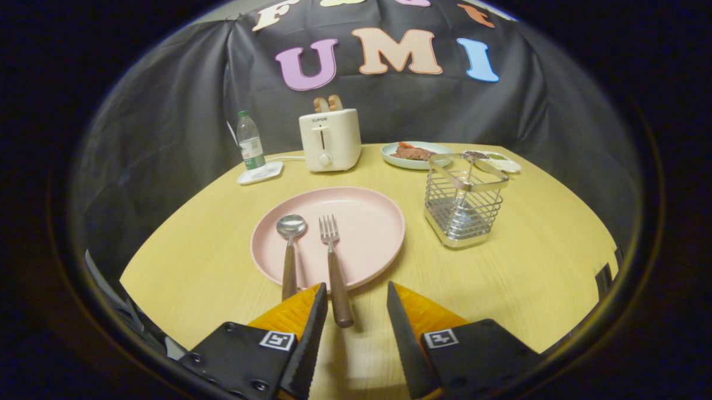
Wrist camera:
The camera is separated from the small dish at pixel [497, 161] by 43.9 cm.
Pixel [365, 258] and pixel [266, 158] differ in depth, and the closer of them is pixel [365, 258].
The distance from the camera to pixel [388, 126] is 76.9 cm.
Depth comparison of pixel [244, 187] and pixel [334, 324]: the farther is pixel [244, 187].
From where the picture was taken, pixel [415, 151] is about 47.0 cm away.
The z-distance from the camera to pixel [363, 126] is 78.4 cm.
